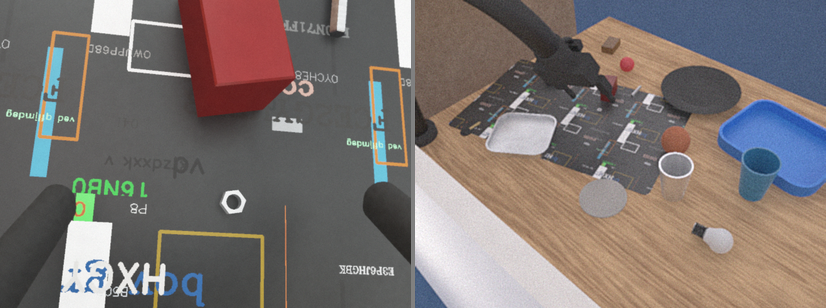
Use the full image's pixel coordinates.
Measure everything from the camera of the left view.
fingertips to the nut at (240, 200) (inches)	1.5
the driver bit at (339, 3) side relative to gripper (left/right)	right
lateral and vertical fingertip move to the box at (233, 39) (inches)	0.2 to the right; 2.1 up
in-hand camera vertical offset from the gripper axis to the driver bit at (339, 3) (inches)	2.8 up
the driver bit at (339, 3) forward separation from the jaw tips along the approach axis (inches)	3.4
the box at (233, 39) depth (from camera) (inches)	6.0
